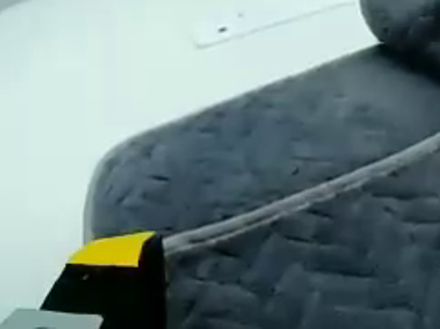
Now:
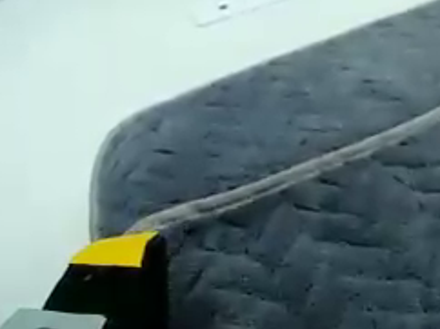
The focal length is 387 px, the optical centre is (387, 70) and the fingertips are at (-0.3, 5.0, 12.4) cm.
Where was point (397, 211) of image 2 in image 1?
[388, 242]
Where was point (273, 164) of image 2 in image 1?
[267, 193]
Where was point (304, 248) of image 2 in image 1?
[296, 277]
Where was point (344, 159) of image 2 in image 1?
[335, 190]
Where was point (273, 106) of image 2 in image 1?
[267, 133]
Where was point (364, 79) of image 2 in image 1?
[358, 106]
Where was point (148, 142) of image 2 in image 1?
[141, 168]
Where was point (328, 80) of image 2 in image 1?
[322, 108]
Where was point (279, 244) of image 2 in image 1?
[271, 274]
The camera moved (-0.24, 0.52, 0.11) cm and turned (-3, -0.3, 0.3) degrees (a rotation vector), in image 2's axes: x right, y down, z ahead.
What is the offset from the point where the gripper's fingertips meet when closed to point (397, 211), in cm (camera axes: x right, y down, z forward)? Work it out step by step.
Same point in image 1: (388, 242)
Lens distortion: too large to triangulate
Estimated depth ≈ 15.6 cm
Right of the camera ≈ 0.4 cm
Down from the camera ≈ 6.0 cm
Offset = (right, down, depth) − fingertips = (0.4, 6.0, 15.6) − (-0.3, 5.0, 12.4) = (0.7, 1.0, 3.2) cm
Would closing now pinch that exact spot? no
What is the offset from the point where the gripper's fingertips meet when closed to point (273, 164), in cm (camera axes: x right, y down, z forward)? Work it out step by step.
Same point in image 1: (267, 193)
Lens distortion: too large to triangulate
Estimated depth ≈ 18.3 cm
Right of the camera ≈ -5.7 cm
Down from the camera ≈ 4.7 cm
Offset = (right, down, depth) − fingertips = (-5.7, 4.7, 18.3) − (-0.3, 5.0, 12.4) = (-5.4, -0.3, 5.9) cm
Would closing now pinch that exact spot? no
